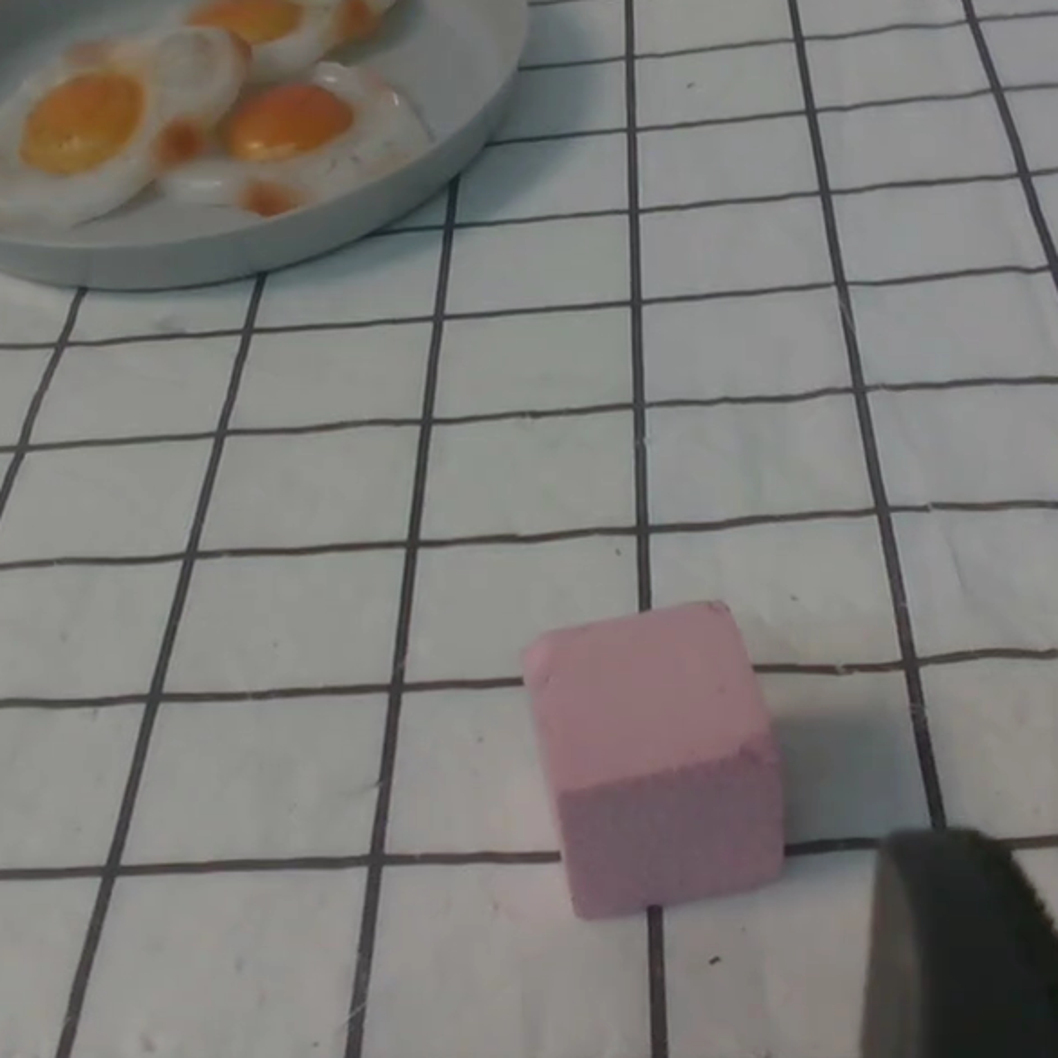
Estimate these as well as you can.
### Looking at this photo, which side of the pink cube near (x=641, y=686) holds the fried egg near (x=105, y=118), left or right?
left

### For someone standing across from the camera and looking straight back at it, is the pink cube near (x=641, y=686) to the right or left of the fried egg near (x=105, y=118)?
left

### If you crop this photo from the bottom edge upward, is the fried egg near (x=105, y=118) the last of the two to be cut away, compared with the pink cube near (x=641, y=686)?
yes

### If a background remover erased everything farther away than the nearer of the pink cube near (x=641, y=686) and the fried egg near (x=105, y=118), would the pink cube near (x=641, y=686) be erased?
no

